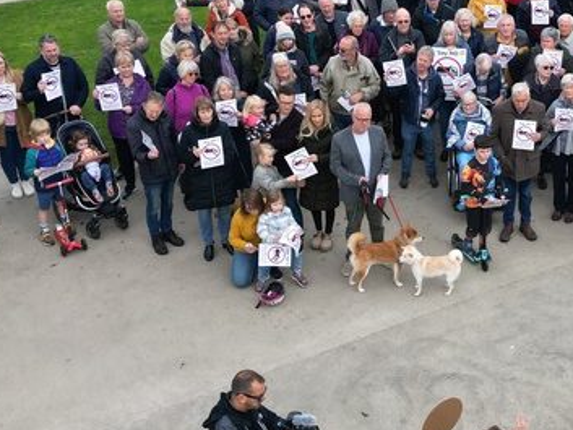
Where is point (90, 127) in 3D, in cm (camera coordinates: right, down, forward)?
(-219, -98, 1286)

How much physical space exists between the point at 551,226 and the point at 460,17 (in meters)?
2.77

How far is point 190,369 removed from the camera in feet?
34.3

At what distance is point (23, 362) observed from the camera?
1082 cm

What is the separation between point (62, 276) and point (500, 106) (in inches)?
204

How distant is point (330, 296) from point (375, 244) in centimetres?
75

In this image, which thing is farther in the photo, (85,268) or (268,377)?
(85,268)

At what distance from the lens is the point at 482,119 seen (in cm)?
1205

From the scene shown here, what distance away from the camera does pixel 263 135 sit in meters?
11.9

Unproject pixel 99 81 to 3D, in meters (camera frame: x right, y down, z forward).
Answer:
(-2.10, -1.52, 12.98)

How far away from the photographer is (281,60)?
12.1 metres

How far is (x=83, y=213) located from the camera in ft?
44.0

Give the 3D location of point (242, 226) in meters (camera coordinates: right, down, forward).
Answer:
(-0.43, 0.13, 11.29)

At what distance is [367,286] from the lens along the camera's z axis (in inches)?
457

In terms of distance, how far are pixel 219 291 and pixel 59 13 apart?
10.2 meters

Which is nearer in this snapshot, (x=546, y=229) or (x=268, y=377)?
(x=268, y=377)

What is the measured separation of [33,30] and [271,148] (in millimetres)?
9298

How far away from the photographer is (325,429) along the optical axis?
369 inches

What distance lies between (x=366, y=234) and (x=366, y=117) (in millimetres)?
1875

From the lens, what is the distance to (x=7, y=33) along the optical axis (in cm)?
1950
